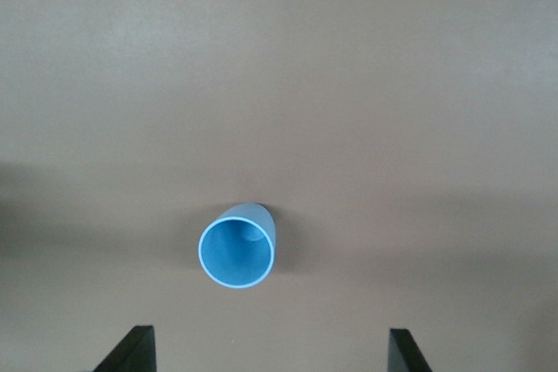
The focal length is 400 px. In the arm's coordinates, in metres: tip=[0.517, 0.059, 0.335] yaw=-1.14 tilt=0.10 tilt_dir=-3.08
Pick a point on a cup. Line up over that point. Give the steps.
Cup: pixel (239, 243)
Where the gripper would land: (299, 184)
Error right in the picture ≈ -0.076 m
Error up in the picture ≈ -0.070 m
Picture right, in the arm's axes = (cos(yaw), sin(yaw)) = (cos(-1.14), sin(-1.14)) = (0.418, -0.909)
Picture up, in the arm's axes = (-sin(yaw), cos(yaw)) = (0.909, 0.418)
Move = error right * picture right + error up * picture up = -0.076 * (0.418, -0.909) + (-0.070) * (0.909, 0.418) = (-0.095, 0.040) m
New position = tip + move = (0.517, 0.059) + (-0.095, 0.040) = (0.422, 0.099) m
Length of the move = sqrt((-0.095)^2 + 0.040^2) = 0.103 m
Lined up to begin with (within 0.02 m)? 0.103 >= 0.02, so no
